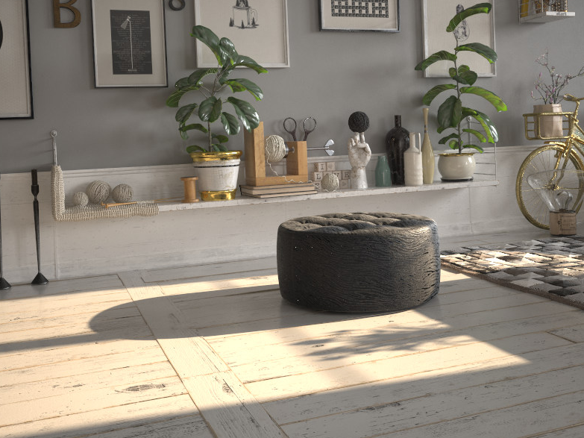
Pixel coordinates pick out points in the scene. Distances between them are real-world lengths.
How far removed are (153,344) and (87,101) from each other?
1762 mm

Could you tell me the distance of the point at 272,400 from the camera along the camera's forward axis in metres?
1.92

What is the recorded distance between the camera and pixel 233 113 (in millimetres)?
3967

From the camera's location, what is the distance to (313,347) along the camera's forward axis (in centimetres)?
236

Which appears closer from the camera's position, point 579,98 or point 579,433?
point 579,433

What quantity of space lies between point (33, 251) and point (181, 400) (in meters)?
2.06

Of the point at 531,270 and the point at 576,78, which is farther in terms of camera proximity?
the point at 576,78

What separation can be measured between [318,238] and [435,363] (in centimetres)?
76

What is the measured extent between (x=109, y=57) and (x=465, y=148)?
245 cm

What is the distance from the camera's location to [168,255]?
3905mm

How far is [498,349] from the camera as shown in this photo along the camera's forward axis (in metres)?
2.26

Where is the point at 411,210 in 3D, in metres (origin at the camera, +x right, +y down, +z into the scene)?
(0.80, -0.06, 4.48)

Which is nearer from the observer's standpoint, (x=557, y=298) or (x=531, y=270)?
(x=557, y=298)

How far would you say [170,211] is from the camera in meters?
3.89

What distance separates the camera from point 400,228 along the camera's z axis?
2.74m

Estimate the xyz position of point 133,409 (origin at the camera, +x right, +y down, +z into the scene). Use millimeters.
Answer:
(-439, 524, 1888)

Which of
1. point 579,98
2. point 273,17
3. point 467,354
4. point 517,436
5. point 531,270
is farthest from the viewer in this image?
point 579,98

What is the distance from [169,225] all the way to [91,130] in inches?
28.1

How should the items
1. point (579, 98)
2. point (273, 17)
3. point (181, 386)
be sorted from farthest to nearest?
point (579, 98) > point (273, 17) > point (181, 386)

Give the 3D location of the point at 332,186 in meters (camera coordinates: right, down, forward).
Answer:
(0.24, -0.20, 3.97)

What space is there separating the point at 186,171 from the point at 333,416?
237 cm

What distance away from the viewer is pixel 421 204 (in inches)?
177

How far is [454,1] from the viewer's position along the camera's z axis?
14.5ft
